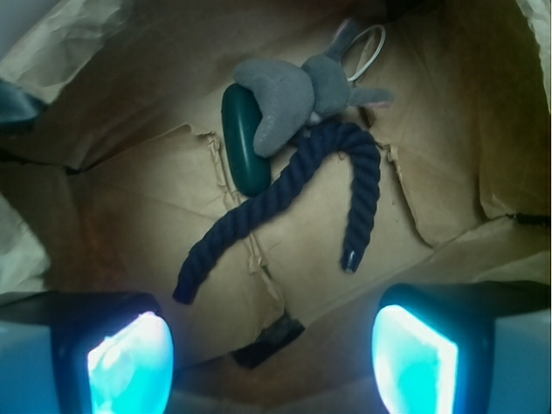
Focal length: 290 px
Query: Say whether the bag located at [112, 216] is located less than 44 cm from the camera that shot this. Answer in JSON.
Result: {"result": true}
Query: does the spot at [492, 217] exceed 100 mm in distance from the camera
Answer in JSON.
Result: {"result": true}
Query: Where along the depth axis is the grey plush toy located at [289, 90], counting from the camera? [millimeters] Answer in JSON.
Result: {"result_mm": 149}
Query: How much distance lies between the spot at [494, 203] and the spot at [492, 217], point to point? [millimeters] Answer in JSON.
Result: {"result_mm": 10}
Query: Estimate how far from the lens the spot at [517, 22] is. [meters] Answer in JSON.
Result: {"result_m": 0.095}
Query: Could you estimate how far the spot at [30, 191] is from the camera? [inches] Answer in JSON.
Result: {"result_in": 5.4}
